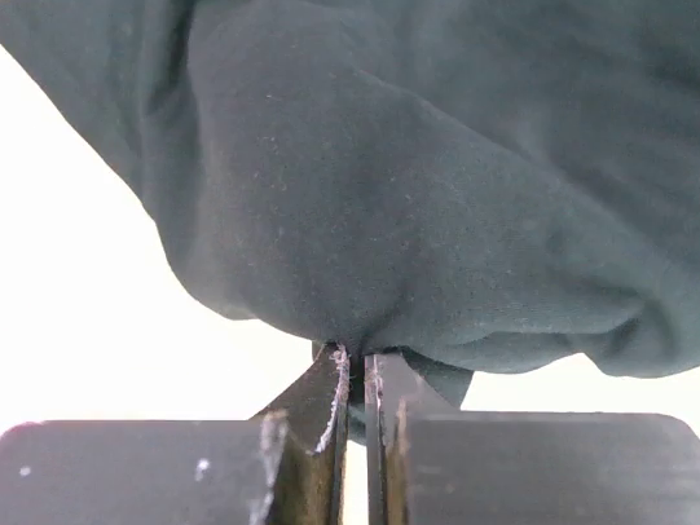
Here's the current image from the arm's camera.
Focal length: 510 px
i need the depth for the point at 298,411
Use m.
about 0.082 m
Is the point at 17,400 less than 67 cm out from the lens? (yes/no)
yes
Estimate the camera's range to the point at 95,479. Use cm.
about 3.1 cm
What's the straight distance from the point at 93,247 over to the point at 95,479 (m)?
about 0.332 m
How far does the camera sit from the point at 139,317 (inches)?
about 13.5 in
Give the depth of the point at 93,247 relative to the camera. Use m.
about 0.328 m
